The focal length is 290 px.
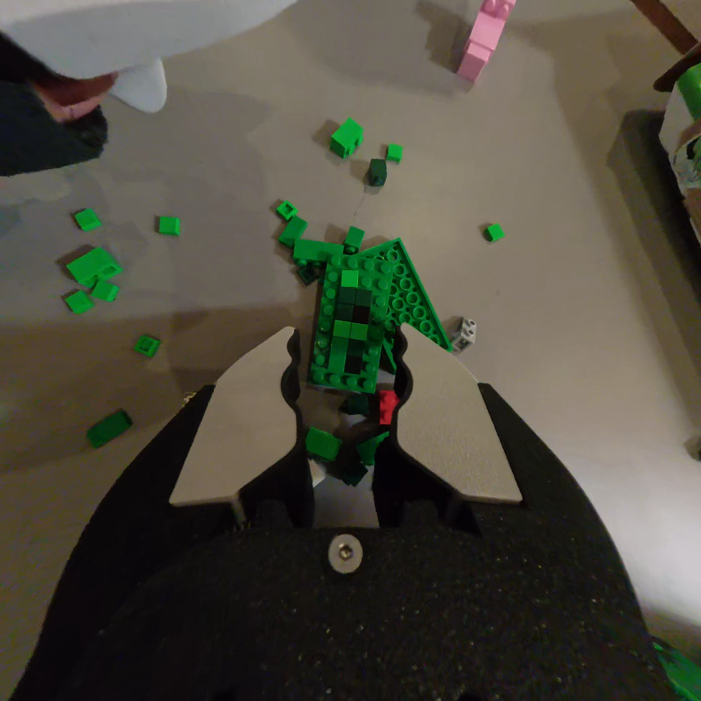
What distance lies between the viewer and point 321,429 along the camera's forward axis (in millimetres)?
142

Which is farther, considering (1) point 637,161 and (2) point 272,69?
(1) point 637,161

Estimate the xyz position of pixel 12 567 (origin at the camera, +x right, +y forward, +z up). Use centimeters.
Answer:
(-13.9, 12.1, -8.9)

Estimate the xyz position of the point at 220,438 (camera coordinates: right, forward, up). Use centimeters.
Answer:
(-3.3, 7.5, -2.2)

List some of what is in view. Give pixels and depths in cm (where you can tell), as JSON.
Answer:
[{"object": "small grey brick", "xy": [464, 334], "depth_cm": 14.9}, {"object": "green wedge plate", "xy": [415, 299], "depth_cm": 15.3}, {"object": "red brick", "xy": [387, 405]}, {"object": "grey table", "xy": [531, 341], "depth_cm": 16.2}, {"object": "green stud plate assembly", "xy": [351, 326], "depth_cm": 13.9}]

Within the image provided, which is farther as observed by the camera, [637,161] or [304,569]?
[637,161]

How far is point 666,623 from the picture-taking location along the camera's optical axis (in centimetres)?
14.9

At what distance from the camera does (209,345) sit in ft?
0.465

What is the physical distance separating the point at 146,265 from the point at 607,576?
7.40 inches

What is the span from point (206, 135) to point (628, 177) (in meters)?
0.250

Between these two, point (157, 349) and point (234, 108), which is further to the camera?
point (234, 108)

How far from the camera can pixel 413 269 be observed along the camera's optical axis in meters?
0.151

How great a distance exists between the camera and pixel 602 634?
0.144 feet

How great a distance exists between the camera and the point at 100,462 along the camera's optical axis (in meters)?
0.130

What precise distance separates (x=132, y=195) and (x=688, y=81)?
292 millimetres

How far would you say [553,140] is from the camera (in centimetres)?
18.0

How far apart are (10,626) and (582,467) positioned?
10.49 inches

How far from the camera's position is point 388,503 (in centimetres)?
14.1
